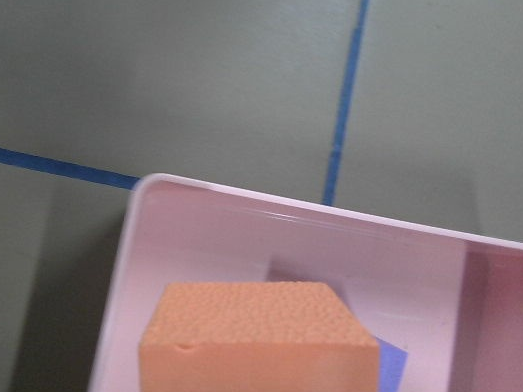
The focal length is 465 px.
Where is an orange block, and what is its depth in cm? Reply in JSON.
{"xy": [256, 345], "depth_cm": 9.9}
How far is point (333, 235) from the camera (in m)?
0.37
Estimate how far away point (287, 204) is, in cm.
26.2
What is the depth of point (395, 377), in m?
0.31
